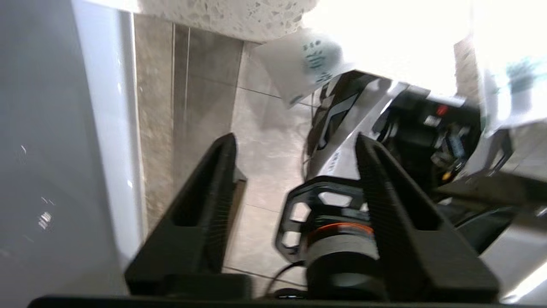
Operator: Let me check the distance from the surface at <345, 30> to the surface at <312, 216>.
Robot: 8.4 inches
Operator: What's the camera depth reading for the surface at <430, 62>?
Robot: 5.8 inches
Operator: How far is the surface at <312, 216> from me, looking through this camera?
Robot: 12.2 inches
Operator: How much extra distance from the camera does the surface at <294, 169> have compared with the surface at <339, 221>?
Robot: 39.7 inches
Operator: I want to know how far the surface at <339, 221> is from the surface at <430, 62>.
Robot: 7.3 inches
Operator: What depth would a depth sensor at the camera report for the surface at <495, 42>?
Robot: 4.9 inches
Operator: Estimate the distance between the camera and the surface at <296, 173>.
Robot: 51.6 inches
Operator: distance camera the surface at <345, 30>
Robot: 5.6 inches
